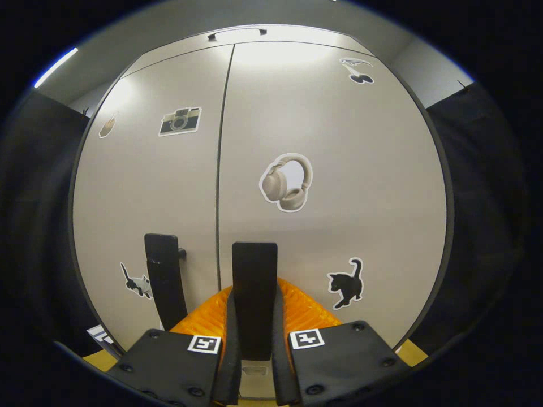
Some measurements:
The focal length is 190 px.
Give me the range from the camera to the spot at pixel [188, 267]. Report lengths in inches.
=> 6.0in
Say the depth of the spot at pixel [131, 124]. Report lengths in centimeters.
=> 16.6cm
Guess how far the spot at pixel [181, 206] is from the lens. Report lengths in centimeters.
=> 15.7cm
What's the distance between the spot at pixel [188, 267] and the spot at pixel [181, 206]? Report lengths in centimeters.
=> 6.8cm
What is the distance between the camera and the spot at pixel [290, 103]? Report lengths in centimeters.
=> 16.5cm
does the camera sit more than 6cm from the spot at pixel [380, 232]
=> yep
